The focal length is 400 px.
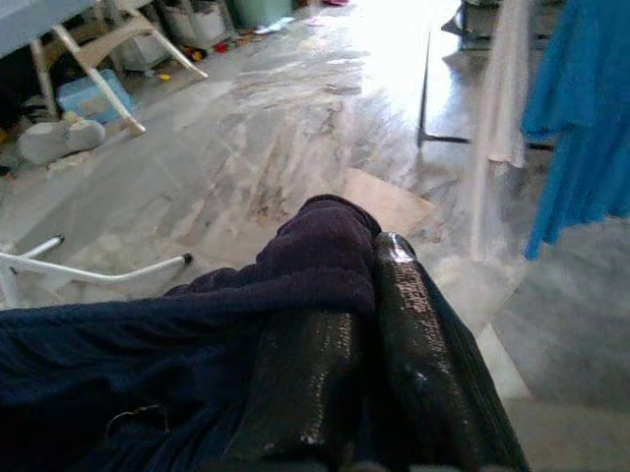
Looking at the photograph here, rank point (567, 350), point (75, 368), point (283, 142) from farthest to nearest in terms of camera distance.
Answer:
point (283, 142) → point (567, 350) → point (75, 368)

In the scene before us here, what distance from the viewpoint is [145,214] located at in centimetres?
135.7

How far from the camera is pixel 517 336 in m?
0.84

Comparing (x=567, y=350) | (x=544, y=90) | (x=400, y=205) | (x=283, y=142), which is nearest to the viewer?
(x=544, y=90)

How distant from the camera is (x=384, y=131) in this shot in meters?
1.42

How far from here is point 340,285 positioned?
0.06 m

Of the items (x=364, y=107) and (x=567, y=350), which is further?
(x=364, y=107)

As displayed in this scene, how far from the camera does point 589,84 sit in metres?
0.51

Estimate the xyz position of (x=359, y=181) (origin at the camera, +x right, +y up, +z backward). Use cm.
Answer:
(13.3, 16.5, -125.6)

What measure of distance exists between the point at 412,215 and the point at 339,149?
414 millimetres

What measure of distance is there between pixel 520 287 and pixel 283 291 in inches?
38.28

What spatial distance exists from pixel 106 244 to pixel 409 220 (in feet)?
3.15

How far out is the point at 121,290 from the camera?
113.7cm

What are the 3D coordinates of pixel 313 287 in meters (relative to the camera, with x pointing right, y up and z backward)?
(-0.001, -0.009, -0.064)

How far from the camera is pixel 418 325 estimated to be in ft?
0.20

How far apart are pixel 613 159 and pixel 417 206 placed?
1.740 ft

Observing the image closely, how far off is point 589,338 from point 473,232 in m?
0.31

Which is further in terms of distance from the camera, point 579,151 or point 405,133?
point 405,133

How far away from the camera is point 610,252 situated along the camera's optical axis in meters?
0.93

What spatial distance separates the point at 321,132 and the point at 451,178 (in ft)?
1.75

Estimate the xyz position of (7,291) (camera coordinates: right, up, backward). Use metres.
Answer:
(-0.638, -0.118, -0.817)

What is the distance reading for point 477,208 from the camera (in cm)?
80.3

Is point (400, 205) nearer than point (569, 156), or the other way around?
point (569, 156)
